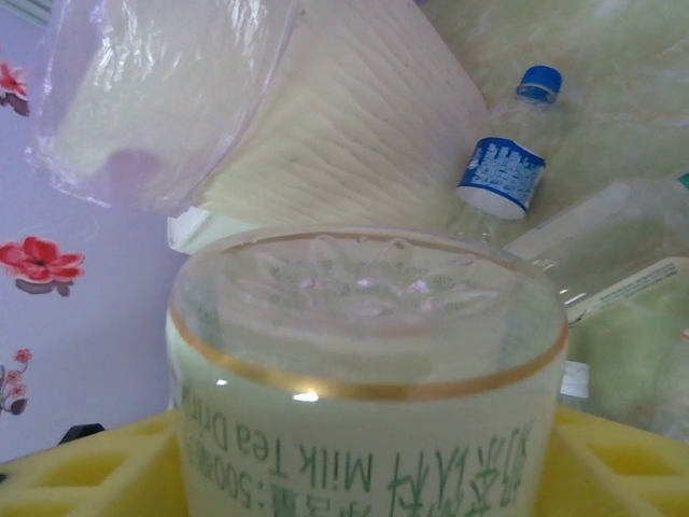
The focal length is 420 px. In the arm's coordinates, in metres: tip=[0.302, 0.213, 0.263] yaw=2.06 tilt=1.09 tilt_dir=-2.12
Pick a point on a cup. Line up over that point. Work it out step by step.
Cup: pixel (364, 372)
Spot straight below the gripper: (355, 423)
Offset right in the image ≈ 0.028 m
Offset up in the image ≈ 0.004 m
Image right, in the arm's axes = (cos(yaw), sin(yaw)) = (cos(2.06), sin(2.06)) = (-0.470, 0.883)
Image up, in the arm's axes = (-sin(yaw), cos(yaw)) = (-0.883, -0.470)
Move = offset right * image right + offset up * image up = 0.028 * (-0.470, 0.883) + 0.004 * (-0.883, -0.470) = (-0.017, 0.023) m
New position = tip + move = (0.302, 0.213) + (-0.017, 0.023) = (0.285, 0.236) m
Length of the move = sqrt((-0.017)^2 + 0.023^2) = 0.029 m
Lined up before moving (within 0.02 m)? 0.029 >= 0.02, so no
